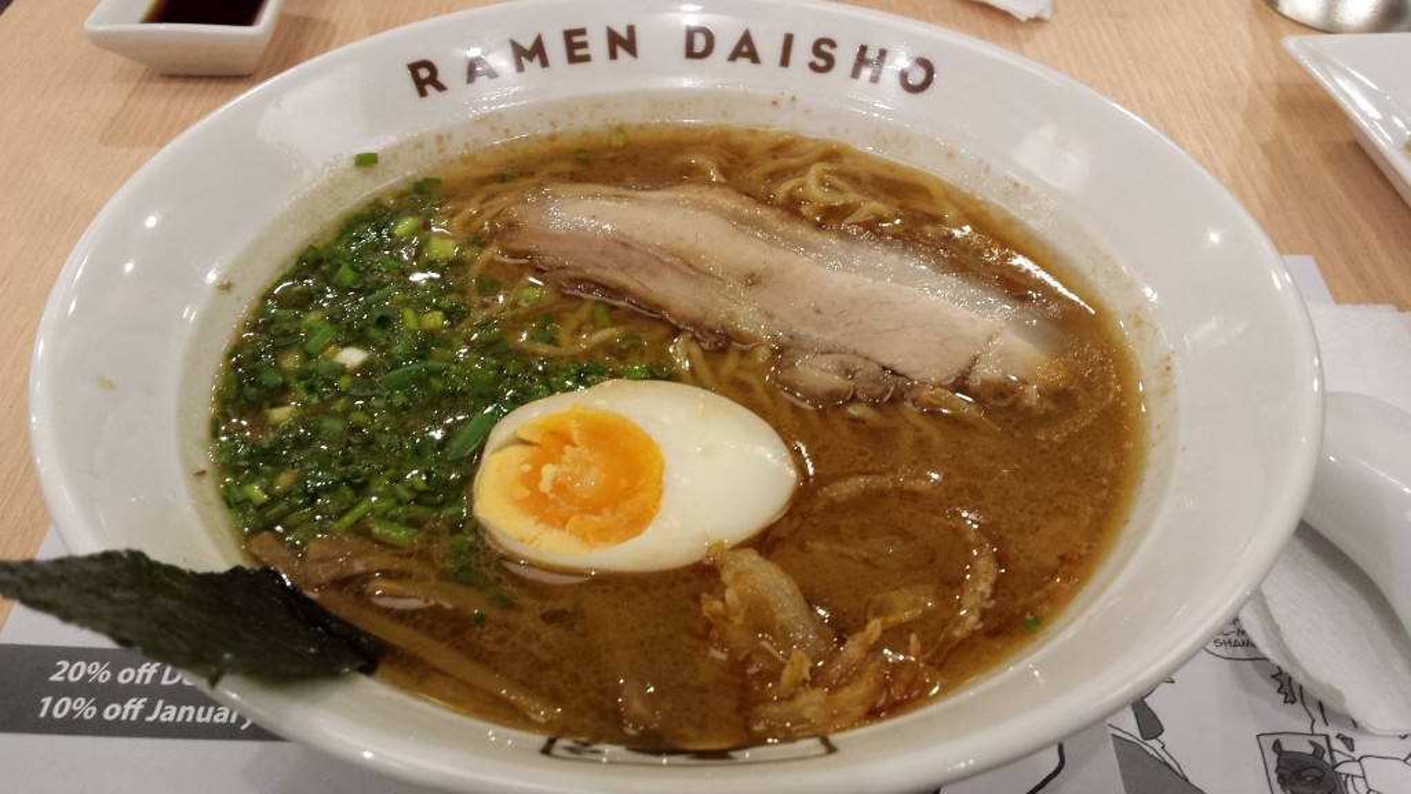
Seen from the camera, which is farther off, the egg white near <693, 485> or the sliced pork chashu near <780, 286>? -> My answer is the sliced pork chashu.
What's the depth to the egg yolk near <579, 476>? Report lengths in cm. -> About 17.1 cm from the camera.
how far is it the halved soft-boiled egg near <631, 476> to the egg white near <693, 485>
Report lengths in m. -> Somewhere around 0.011 m.
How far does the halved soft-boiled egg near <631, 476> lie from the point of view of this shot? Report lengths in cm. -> About 17.3 cm.
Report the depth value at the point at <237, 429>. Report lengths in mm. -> It's about 179 mm away.
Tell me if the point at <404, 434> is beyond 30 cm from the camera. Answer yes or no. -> no
